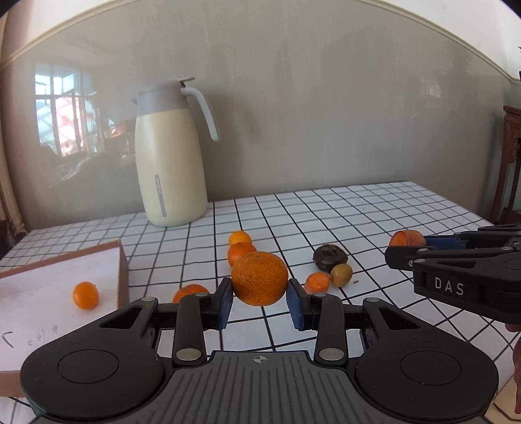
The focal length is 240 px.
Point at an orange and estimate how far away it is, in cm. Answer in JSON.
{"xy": [259, 274], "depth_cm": 13.9}
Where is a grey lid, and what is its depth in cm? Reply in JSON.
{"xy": [163, 96], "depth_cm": 36.1}
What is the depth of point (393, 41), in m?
0.478
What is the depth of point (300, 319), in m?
0.100
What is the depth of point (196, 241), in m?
0.396
